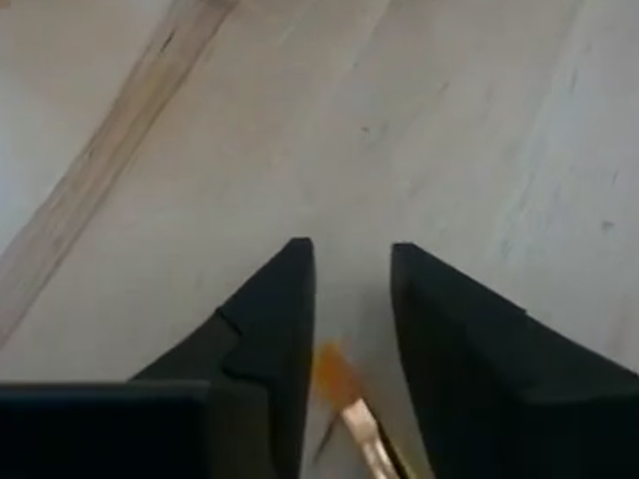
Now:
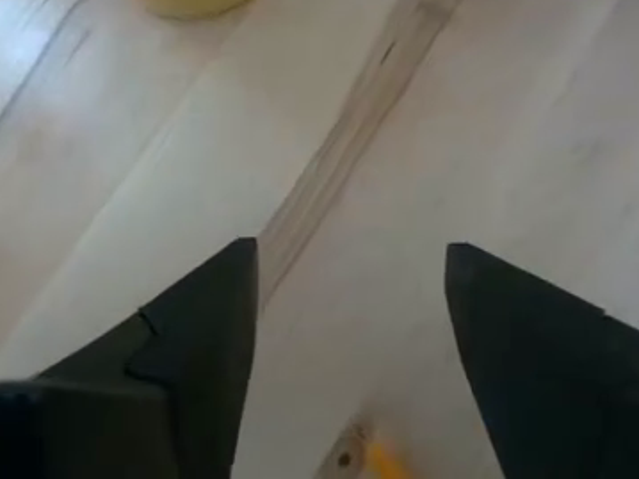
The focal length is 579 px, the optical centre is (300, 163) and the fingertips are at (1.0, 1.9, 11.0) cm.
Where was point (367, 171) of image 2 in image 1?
[145, 162]
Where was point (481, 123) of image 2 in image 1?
[268, 109]
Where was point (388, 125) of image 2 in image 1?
[169, 114]
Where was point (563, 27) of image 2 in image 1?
[347, 16]
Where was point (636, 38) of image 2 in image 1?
[413, 26]
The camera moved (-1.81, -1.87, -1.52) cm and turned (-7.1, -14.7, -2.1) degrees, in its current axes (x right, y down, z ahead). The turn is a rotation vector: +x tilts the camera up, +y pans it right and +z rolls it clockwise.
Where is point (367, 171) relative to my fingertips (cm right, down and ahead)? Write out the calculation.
Same point in image 1: (145, 162)
Lens distortion: small
With the camera's turn undone = (145, 162) rotated by (7.1, 14.7, 2.1) degrees = (298, 88)
Disparity in y = 88 - 171 = -83 px
Pixels from centre = 88 - 163 = -75 px
Depth = (focal length * move down - pixels from centre * move ahead) / disparity = (579 * (-1.87) - (-75) * (-1.52)) / (-83) = (-1082.73 - 114) / (-83) = -1196.73 / (-83) = 14.4 cm
Right of the camera = (x - centre x) * depth / focal length = (367 - 300) * 14.4 / 579 = 1.7 cm
Down from the camera = (y - centre y) * depth / focal length = (171 - 163) * 14.4 / 579 = 0.2 cm
From the fingertips = (right, down, depth) - fingertips = (1.7, 0.2, 14.4) - (1.0, 1.9, 11.0) = (0.7, -1.7, 3.4) cm
Between the fingers? no
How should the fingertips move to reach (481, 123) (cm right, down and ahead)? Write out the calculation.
Same point in image 1: (268, 109)
Lens distortion: small
With the camera's turn undone = (268, 109) rotated by (7.1, 14.7, 2.1) degrees = (423, 35)
Disparity in y = 35 - 123 = -88 px
Pixels from centre = 35 - 163 = -128 px
Depth = (focal length * move down - pixels from centre * move ahead) / disparity = (579 * (-1.87) - (-128) * (-1.52)) / (-88) = (-1082.73 - 194.56) / (-88) = -1277.29 / (-88) = 14.5 cm
Right of the camera = (x - centre x) * depth / focal length = (481 - 300) * 14.5 / 579 = 4.5 cm
Down from the camera = (y - centre y) * depth / focal length = (123 - 163) * 14.5 / 579 = -1.0 cm
From the fingertips = (right, down, depth) - fingertips = (4.5, -1.0, 14.5) - (1.0, 1.9, 11.0) = (3.5, -2.9, 3.5) cm
Between the fingers? no
